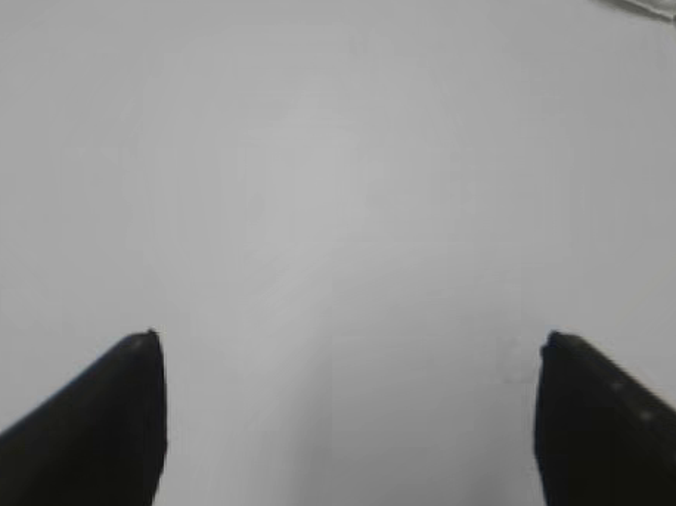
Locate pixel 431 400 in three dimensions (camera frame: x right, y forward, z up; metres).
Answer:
(0.042, 0.329, -0.065)

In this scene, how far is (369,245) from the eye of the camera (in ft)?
1.11

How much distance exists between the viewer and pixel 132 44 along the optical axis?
1.170 ft

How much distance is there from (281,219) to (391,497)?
13.3cm

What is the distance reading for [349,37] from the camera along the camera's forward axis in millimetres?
353

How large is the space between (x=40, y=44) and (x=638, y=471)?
1.157ft

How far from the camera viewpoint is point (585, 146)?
342 millimetres

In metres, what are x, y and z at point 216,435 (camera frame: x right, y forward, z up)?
(-0.054, 0.330, -0.081)

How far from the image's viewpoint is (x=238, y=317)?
1.106 feet

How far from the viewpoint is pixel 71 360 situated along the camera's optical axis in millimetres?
337

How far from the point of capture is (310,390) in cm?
33.2

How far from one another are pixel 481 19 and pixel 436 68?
0.112 feet

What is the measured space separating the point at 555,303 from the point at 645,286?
4.1 cm

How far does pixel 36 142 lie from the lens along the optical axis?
351 millimetres

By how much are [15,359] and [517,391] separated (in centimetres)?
22.7

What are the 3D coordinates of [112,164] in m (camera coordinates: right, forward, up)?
(-0.109, 0.349, 0.043)

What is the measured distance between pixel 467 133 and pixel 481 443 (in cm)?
14.2

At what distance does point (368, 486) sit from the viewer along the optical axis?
32.6cm
